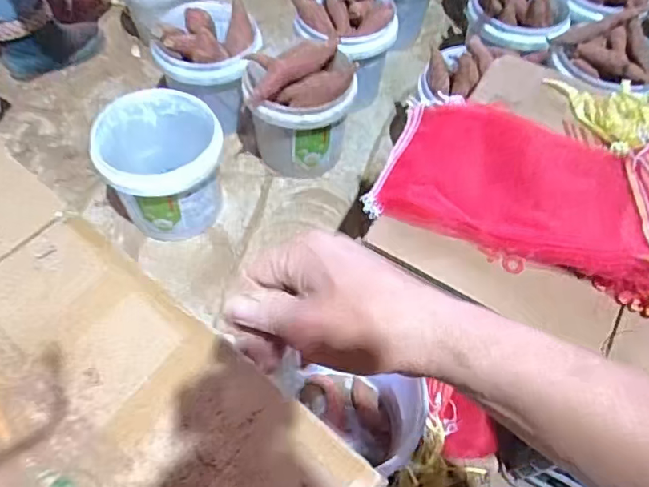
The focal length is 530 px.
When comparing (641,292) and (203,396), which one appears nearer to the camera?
(203,396)

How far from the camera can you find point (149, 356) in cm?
53.8

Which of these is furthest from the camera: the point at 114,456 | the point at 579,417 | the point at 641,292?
the point at 641,292

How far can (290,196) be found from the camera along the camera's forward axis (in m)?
1.082

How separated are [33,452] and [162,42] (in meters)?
0.776

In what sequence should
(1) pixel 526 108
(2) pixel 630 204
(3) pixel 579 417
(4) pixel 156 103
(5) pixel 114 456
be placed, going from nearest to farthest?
(3) pixel 579 417 → (5) pixel 114 456 → (2) pixel 630 204 → (1) pixel 526 108 → (4) pixel 156 103

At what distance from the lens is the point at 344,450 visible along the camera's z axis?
494 millimetres

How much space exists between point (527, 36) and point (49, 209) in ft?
3.238

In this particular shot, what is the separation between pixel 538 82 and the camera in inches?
32.67

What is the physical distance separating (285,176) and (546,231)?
0.586 metres

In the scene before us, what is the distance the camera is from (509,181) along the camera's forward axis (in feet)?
2.269

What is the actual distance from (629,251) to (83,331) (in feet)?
1.969

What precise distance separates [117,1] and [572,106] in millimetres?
1188

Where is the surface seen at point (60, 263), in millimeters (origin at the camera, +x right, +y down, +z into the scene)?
(-295, 22, 592)

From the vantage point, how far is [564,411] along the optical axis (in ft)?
0.785

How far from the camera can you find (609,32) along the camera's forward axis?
1.076m

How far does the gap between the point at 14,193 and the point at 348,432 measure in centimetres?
56.5

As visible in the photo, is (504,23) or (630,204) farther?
(504,23)

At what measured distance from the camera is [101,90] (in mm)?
1279

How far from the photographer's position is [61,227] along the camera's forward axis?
24.33 inches

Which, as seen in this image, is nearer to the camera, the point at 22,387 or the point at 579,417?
the point at 579,417

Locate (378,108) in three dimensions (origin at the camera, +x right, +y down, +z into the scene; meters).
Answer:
(0.126, -0.315, 1.238)

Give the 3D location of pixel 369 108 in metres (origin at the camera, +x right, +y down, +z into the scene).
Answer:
(0.105, -0.313, 1.230)
